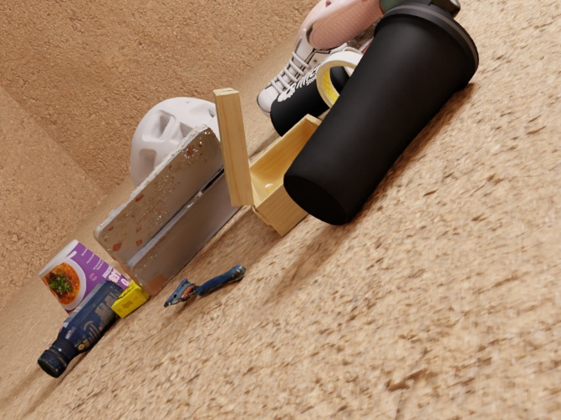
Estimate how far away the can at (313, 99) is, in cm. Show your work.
Edges: (272, 124), (362, 54)
Real span: about 15.9 cm
Span in the image = sqrt((362 - 272)^2 + (124 - 54)^2) = 114 px
Focal length: about 770 px
Depth = focal length * real span / span in the image = 770 * 15.9 / 114 = 107.4 cm
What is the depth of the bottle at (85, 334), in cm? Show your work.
Edges: (120, 287), (43, 370)
Real span: about 16.6 cm
Span in the image = sqrt((120 - 43)^2 + (370 - 287)^2) = 113 px
Depth = focal length * real span / span in the image = 770 * 16.6 / 113 = 113.1 cm
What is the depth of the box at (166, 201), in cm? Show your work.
Edges: (105, 251), (218, 138)
Real span: about 21.9 cm
Span in the image = sqrt((218 - 105)^2 + (251 - 138)^2) = 160 px
Depth = focal length * real span / span in the image = 770 * 21.9 / 160 = 105.4 cm
